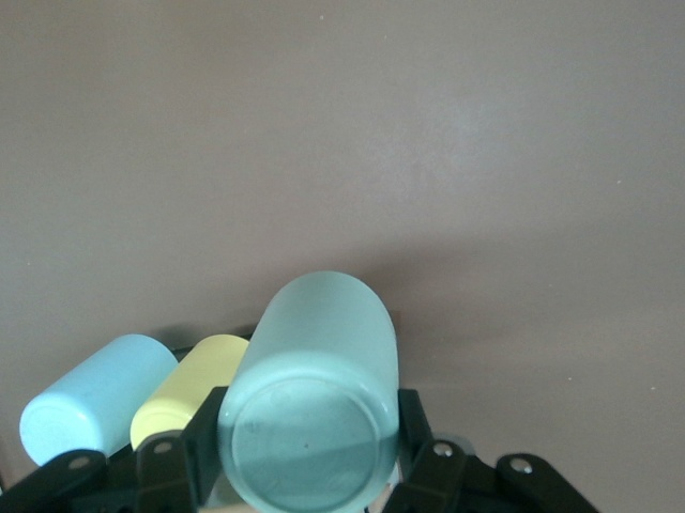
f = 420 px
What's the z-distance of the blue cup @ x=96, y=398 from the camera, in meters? About 0.262 meters.
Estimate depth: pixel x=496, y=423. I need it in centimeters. About 38.2 centimeters.
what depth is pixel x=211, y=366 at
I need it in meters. About 0.285 meters.
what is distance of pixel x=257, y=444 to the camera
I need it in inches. About 4.8 inches.
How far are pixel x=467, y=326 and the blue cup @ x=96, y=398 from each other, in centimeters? About 29.2 centimeters.
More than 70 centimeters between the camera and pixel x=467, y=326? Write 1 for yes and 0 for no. 0
